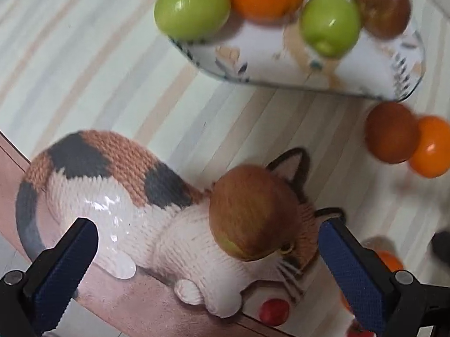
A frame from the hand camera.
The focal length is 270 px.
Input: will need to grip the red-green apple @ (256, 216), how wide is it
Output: About 2.3 in.
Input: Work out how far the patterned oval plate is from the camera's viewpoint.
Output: About 9.0 in.
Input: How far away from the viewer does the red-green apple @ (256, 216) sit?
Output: About 6.1 in.
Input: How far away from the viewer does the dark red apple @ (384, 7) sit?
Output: About 7.4 in.
